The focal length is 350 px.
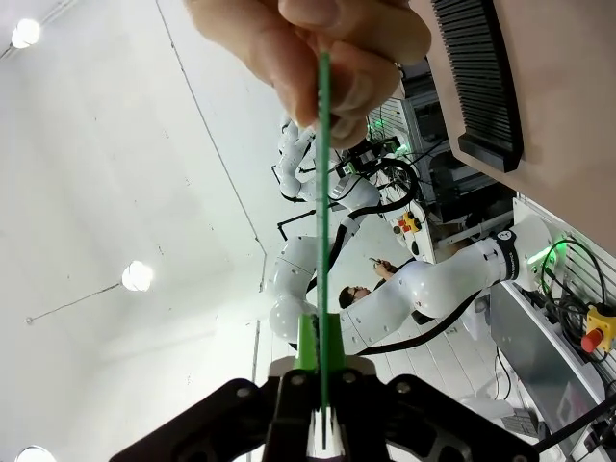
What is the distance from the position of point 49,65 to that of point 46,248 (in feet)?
9.45

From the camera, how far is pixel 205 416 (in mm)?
85

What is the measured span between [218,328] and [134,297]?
2.51 meters

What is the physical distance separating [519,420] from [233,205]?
4787 mm

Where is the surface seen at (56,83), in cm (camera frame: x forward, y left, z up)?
(386.2, 386.0, 238.4)

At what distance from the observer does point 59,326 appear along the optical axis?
418.6cm

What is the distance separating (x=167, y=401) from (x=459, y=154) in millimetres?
3985

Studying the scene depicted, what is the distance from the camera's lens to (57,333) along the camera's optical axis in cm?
411.3

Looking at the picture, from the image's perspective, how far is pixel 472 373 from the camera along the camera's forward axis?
2.63 m

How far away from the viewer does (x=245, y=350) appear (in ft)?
12.94

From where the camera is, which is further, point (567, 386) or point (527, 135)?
point (567, 386)

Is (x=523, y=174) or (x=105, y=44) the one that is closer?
(x=523, y=174)

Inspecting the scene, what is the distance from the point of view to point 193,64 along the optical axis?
4.07 m

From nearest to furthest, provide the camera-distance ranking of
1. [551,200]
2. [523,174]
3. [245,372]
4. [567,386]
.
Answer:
[551,200] → [523,174] → [567,386] → [245,372]

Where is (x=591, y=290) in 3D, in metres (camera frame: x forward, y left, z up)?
(0.580, -0.625, -0.112)

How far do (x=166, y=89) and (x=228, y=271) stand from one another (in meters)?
3.08

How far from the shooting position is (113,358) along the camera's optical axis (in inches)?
177.03

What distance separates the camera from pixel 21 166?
4.04 metres

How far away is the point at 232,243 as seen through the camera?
551.7cm

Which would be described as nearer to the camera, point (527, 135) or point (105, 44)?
point (527, 135)

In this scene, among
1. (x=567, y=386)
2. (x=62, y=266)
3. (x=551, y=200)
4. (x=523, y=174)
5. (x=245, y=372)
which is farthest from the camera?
(x=62, y=266)

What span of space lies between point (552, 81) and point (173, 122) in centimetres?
489.3

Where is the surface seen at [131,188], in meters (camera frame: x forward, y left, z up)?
(4.861, 2.771, 0.802)
